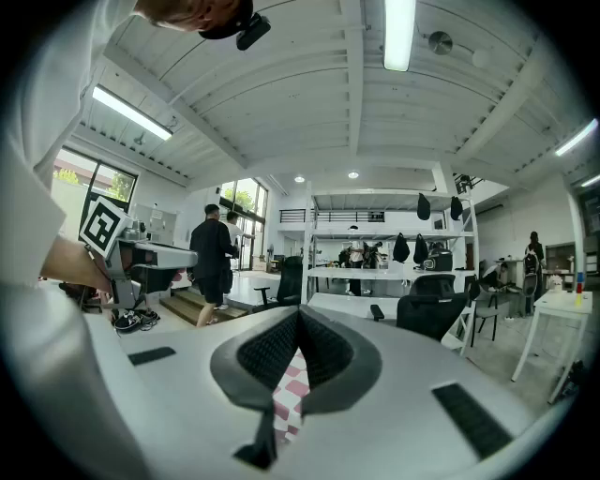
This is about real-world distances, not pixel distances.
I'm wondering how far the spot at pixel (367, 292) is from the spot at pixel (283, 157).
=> 340.2 centimeters
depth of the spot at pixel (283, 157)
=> 217.9 centimeters
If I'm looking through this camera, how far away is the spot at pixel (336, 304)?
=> 143.9 centimeters
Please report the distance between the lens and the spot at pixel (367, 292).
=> 313.3 centimeters
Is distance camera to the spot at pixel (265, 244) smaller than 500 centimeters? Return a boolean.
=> False
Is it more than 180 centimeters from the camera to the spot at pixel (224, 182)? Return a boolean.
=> True
